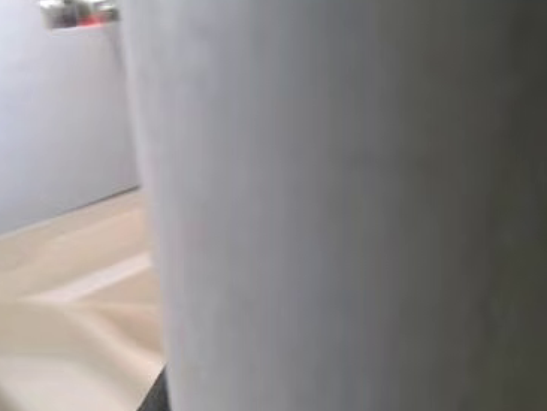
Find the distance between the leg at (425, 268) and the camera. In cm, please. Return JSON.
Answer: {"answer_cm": 4.6}
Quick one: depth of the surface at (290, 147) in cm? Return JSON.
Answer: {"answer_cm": 4.7}
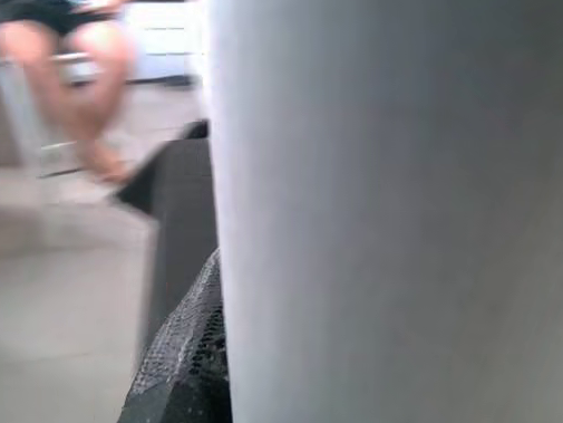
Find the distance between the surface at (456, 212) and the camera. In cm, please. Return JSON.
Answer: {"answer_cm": 4.6}
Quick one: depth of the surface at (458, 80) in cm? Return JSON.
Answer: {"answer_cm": 4.1}
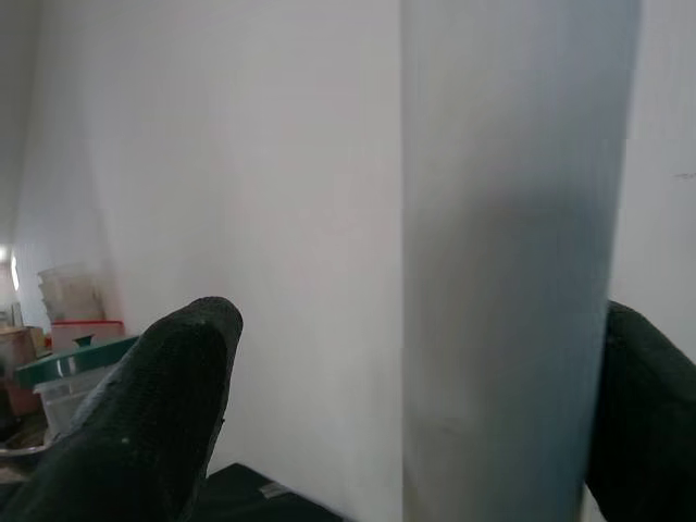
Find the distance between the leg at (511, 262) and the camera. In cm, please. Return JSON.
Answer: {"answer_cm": 6.3}
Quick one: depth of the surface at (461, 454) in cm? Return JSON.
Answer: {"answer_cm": 7.1}
